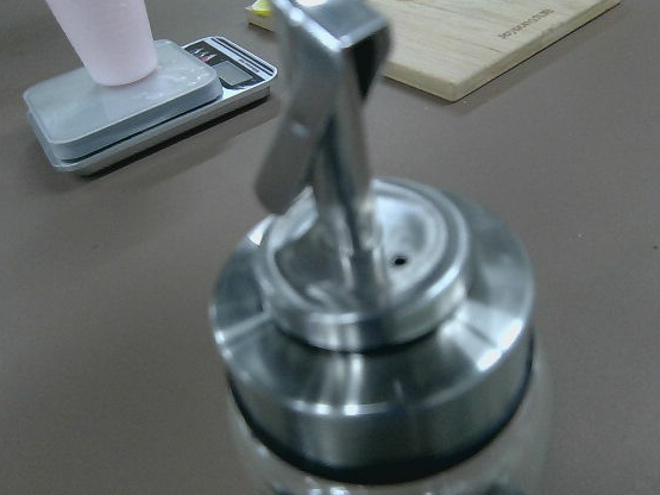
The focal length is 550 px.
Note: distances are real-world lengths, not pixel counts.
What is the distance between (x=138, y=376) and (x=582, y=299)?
233mm

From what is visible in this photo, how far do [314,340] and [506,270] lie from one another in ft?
0.102

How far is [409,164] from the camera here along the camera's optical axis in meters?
0.389

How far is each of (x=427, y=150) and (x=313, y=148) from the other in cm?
34.1

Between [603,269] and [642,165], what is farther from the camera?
[642,165]

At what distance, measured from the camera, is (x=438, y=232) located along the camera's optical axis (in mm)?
82

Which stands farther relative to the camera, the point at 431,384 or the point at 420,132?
the point at 420,132

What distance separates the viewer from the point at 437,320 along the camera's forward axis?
0.076 metres

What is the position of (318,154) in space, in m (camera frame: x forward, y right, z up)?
(0.072, -0.002, 0.012)

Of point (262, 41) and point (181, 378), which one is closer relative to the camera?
point (181, 378)

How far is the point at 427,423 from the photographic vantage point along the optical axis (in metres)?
0.073

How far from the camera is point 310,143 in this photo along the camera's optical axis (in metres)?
0.070

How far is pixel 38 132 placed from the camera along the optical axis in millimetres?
458

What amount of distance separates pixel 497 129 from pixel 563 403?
22.7 centimetres

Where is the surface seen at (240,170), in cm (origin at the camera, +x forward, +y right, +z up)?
(41.9, -6.8, 5.8)

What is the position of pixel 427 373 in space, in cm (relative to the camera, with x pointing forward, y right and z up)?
(7.3, 1.3, -1.7)

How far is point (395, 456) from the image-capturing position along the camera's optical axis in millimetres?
75

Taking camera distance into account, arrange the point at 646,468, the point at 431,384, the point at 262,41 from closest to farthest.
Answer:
the point at 431,384 → the point at 646,468 → the point at 262,41

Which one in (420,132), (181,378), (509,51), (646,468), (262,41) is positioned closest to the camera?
(646,468)

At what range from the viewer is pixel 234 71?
0.501 meters

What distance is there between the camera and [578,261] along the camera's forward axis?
11.75 inches

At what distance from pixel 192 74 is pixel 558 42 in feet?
1.068

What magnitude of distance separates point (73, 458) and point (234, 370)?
8.92 inches
